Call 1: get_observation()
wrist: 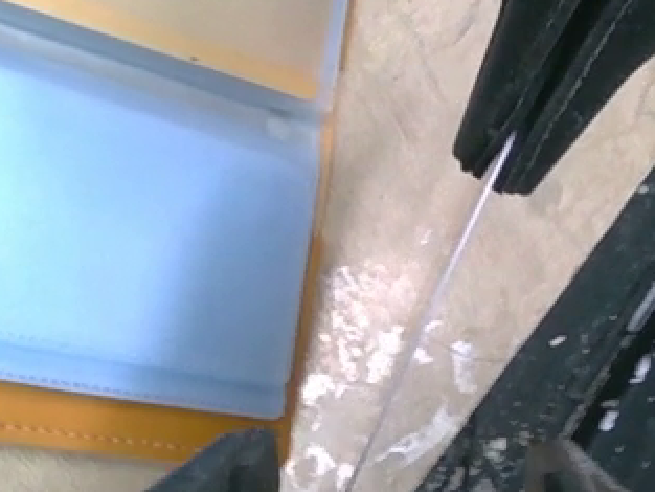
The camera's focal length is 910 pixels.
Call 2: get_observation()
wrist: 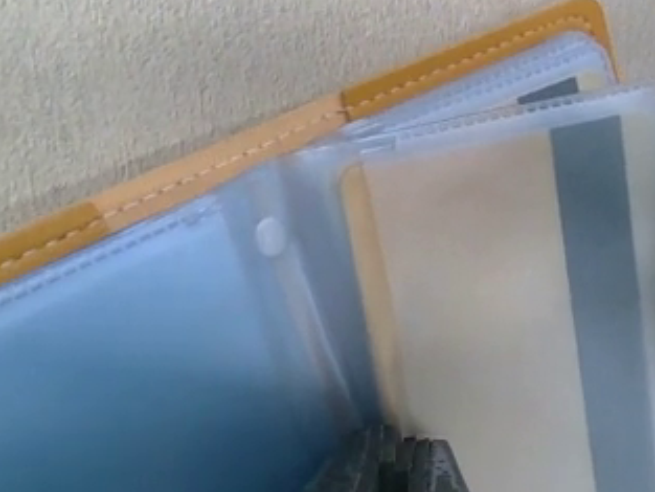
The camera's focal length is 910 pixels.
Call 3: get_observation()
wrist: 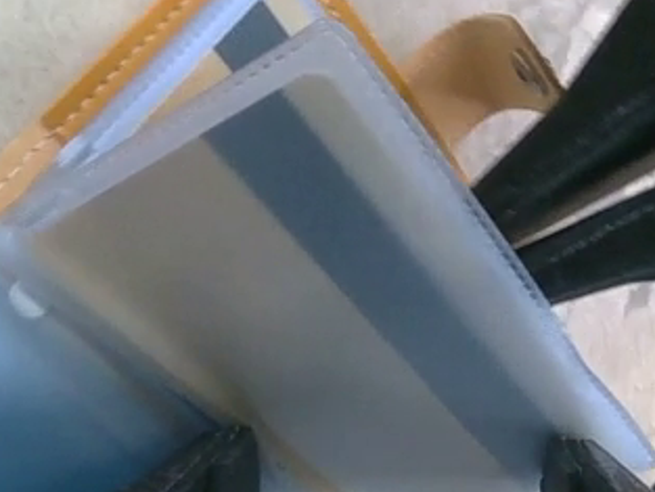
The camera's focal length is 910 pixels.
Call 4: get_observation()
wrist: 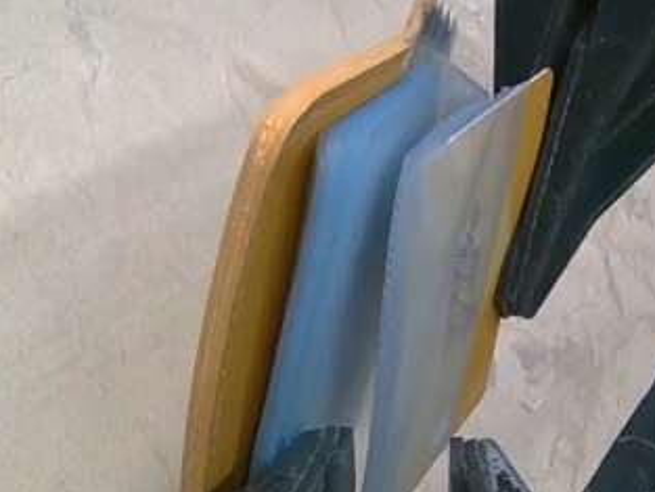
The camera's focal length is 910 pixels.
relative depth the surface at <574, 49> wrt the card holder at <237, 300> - 2 inches
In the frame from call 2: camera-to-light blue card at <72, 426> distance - 5 inches
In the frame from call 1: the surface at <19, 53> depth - 8 inches
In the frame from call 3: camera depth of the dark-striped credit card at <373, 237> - 5 inches
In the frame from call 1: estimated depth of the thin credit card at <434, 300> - 9 inches
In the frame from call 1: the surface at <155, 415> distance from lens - 8 inches
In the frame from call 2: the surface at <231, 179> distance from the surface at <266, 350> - 1 inch
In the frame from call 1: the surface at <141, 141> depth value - 8 inches
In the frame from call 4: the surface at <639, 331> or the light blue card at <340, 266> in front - The light blue card at <340, 266>
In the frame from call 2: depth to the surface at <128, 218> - 5 inches
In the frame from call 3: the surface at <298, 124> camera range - 4 inches
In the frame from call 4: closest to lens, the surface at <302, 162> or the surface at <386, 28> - The surface at <302, 162>
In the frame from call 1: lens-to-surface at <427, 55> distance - 10 inches
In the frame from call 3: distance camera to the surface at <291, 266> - 5 inches
